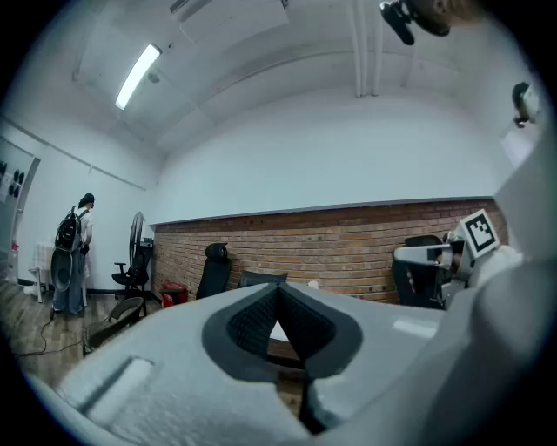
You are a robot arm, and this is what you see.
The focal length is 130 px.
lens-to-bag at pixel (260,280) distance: 2.5 ft
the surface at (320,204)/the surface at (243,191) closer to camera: the surface at (320,204)
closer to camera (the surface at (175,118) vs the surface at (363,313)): the surface at (363,313)
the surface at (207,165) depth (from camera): 5.0 ft
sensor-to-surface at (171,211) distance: 5.4 ft
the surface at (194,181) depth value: 5.1 ft
